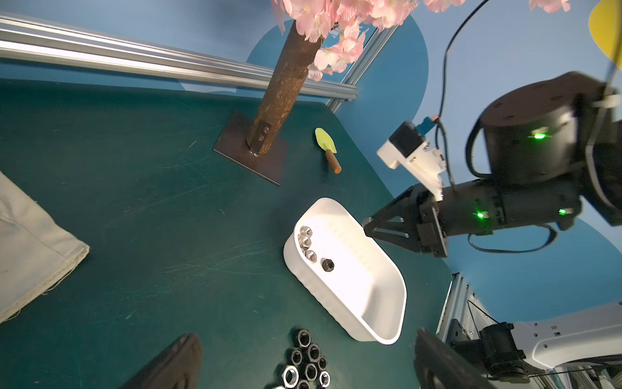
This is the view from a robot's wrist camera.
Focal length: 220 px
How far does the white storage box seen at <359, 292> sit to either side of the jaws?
0.103 m right
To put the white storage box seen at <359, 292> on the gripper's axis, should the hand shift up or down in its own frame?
down
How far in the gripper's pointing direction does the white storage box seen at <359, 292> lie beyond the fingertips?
about 0.251 m
